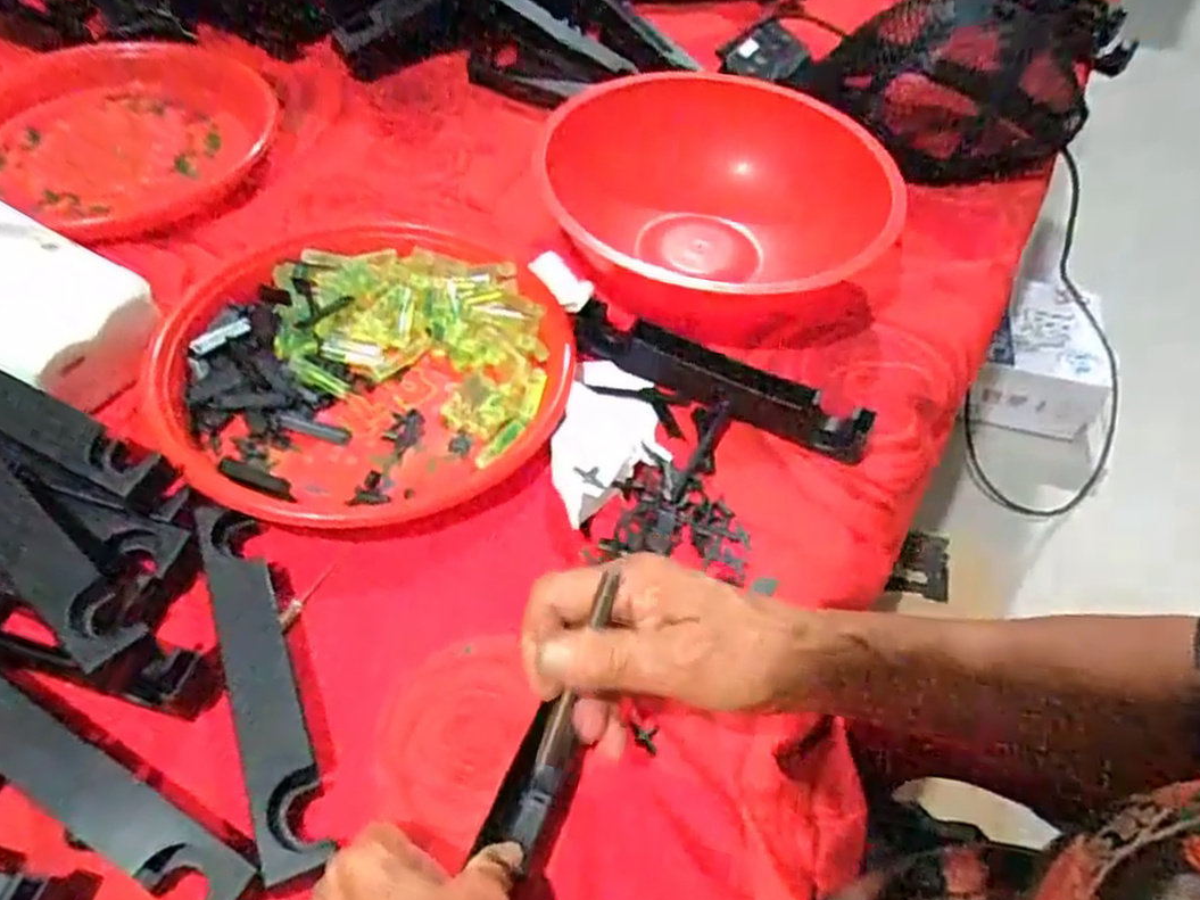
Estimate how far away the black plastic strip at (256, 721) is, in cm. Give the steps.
Edges: (231, 511), (301, 880)
Real size ≈ 17.7 cm
Size in pixels = √((301 − 231)² + (880 − 511)²) = 376 px
Focal length ≈ 840 px
Distance from the camera = focal length × real size / size in pixels = 840 × 17.7 / 376 = 39.5 cm
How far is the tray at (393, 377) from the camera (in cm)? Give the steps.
Edges: (139, 380), (574, 380)
Real size ≈ 27.7 cm
Size in pixels = 574 − 139 = 435 px
Distance from the camera = focal length × real size / size in pixels = 840 × 27.7 / 435 = 53.5 cm
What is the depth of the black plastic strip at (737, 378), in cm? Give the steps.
Edges: (574, 325), (867, 445)
Real size ≈ 19.9 cm
Size in pixels = √((867 − 574)² + (445 − 325)²) = 317 px
Distance from the camera = focal length × real size / size in pixels = 840 × 19.9 / 317 = 52.7 cm
